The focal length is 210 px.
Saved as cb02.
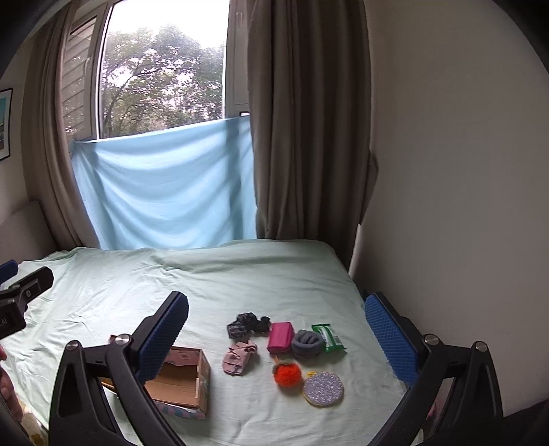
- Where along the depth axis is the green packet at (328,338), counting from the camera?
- 0.539 m
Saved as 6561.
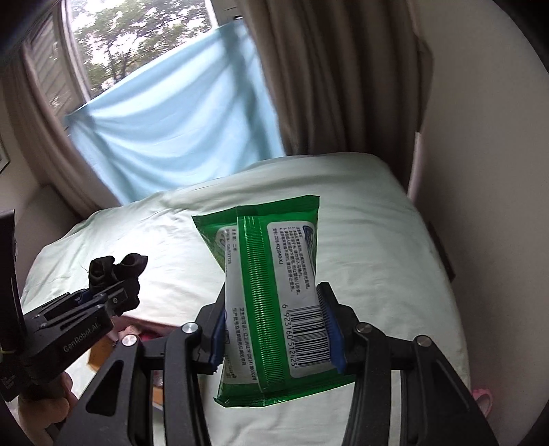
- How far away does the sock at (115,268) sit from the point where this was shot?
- 0.165 m
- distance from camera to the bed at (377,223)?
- 0.501 m
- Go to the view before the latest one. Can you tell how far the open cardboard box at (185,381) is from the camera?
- 0.444 m
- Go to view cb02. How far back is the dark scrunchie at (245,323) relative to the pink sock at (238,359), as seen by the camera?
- 0.101 m
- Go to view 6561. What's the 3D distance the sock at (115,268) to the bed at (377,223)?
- 0.547 m
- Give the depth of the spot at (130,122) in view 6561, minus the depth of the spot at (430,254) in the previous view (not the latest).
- 0.227 m
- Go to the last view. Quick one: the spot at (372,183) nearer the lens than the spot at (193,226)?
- yes
